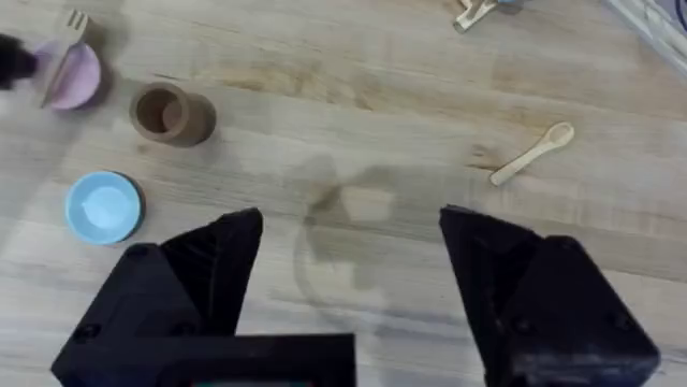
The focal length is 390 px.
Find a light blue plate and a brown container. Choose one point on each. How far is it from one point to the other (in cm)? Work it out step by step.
Light blue plate: at (103, 213), depth ≈ 42.9 cm
Brown container: at (170, 113), depth ≈ 42.2 cm
Difference across the image ≈ 13.2 cm
Depth difference = 42.9 − 42.2 = 0.7 cm
Total distance = √(difference across the image² + depth difference²) = √(13.2² + 0.7²) = 13.2 cm
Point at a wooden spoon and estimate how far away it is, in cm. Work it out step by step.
Pixel: (559, 134)
Edge pixels: (490, 181), (573, 126)
Span in the image = √((573 − 490)² + (181 − 126)²) = 100 px
Real span ≈ 11.3 cm
Depth = focal length × real span / span in the image = 390 × 11.3 / 100 = 44.1 cm
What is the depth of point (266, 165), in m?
0.439
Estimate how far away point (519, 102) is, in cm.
44.7
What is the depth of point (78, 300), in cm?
43.2
